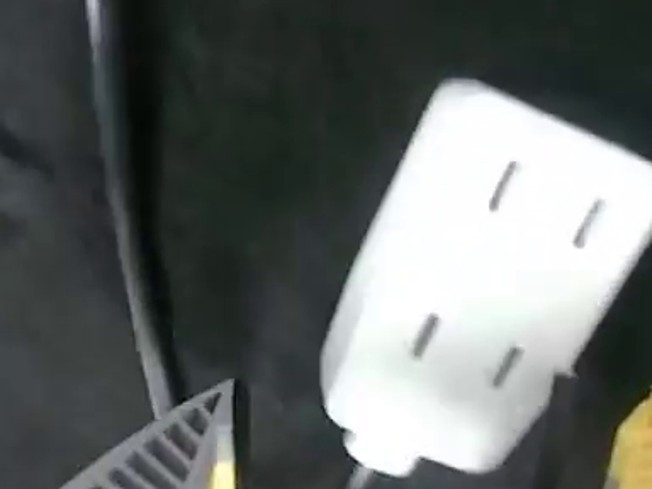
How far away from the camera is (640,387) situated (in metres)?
0.128

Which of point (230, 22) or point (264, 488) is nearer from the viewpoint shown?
point (230, 22)

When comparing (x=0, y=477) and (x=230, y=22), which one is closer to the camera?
(x=230, y=22)

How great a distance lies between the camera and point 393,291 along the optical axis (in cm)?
10.2

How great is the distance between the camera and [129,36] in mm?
114

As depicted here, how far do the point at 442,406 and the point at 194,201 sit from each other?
4.9 centimetres

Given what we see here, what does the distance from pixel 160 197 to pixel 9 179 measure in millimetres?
24

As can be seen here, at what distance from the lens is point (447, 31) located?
114 millimetres

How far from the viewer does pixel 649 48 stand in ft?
0.373

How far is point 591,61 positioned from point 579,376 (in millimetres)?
49

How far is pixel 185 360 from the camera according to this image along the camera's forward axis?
12.9cm

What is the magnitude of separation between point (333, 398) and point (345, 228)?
0.092ft

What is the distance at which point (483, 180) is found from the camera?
9.7cm

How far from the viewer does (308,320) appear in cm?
12.6

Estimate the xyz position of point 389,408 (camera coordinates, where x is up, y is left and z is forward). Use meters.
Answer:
(-0.023, -0.009, 0.106)

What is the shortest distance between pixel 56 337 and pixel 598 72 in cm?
9.4

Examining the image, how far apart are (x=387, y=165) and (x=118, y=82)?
4.2cm

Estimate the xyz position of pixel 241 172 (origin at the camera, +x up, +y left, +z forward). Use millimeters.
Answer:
(11, 13, 120)

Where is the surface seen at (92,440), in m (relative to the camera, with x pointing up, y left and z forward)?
(-0.035, 0.041, 0.134)

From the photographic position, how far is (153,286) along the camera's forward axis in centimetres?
12.4

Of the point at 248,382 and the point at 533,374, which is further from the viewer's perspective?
the point at 248,382
